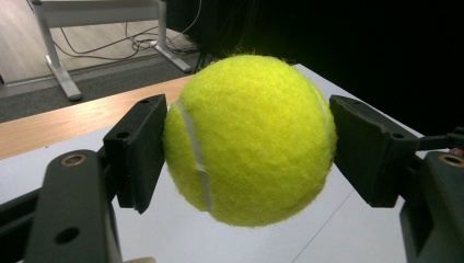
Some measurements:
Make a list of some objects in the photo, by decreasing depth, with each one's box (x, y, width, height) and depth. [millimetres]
- black cable: [166, 37, 33, 19], 2134 mm
- black cable: [124, 22, 35, 28], 2113 mm

